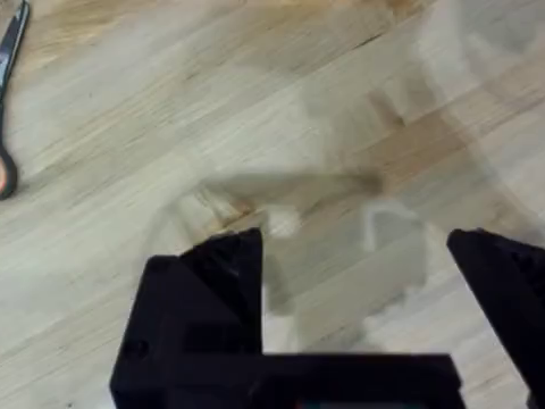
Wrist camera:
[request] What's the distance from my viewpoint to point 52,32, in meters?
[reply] Roughly 0.41 meters.
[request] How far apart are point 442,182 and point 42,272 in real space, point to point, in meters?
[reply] Roughly 0.40 meters.
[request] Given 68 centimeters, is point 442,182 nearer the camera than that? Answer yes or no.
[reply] Yes.
